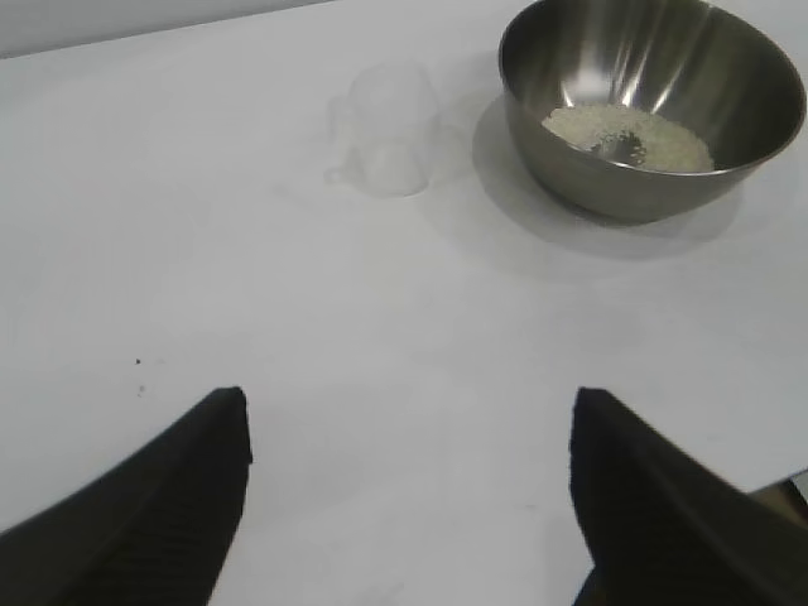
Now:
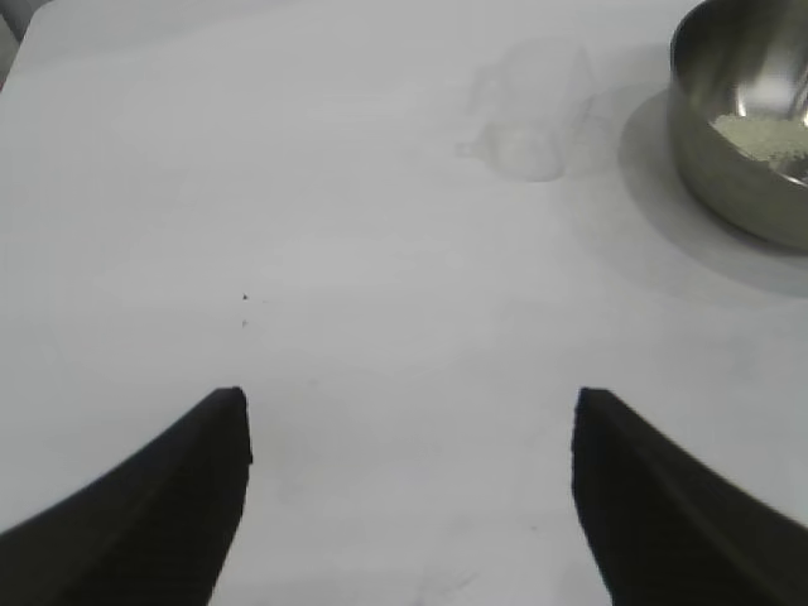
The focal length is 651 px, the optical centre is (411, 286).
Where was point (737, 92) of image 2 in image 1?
[563, 88]
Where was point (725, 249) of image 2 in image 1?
[578, 229]
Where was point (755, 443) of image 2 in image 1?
[631, 394]
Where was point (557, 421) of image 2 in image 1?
[462, 412]
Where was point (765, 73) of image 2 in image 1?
[583, 67]
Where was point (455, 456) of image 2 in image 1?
[376, 466]
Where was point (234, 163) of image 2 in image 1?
[105, 227]
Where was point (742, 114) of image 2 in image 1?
[571, 105]
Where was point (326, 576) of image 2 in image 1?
out of view
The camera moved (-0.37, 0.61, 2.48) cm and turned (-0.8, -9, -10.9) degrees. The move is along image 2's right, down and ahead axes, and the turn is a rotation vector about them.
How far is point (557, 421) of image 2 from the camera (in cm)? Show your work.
Same point in image 1: (462, 412)
Lens distortion: small
With the camera's turn undone = (462, 412) rotated by (0.8, 9, 10.9) degrees = (541, 423)
Parallax in x = 541 − 557 = -16 px
Pixels from centre = 541 − 411 = 130 px
Depth = (focal length × move right − pixels from centre × move ahead) / parallax = (651 × (-0.37) − 130 × 2.48) / (-16) = (-240.87 − 322.4) / (-16) = -563.27 / (-16) = 35.2 cm
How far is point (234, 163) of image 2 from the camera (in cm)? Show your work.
Same point in image 1: (105, 227)
Lens distortion: small
With the camera's turn undone = (105, 227) rotated by (0.8, 9, 10.9) degrees = (237, 177)
Parallax in y = 177 − 163 = 14 px
Pixels from centre = 177 − 286 = -109 px
Depth = (focal length × move down − pixels from centre × move ahead) / parallax = (651 × 0.61 − (-109) × 2.48) / 14 = (397.11 − (-270.32)) / 14 = 667.43 / 14 = 47.7 cm
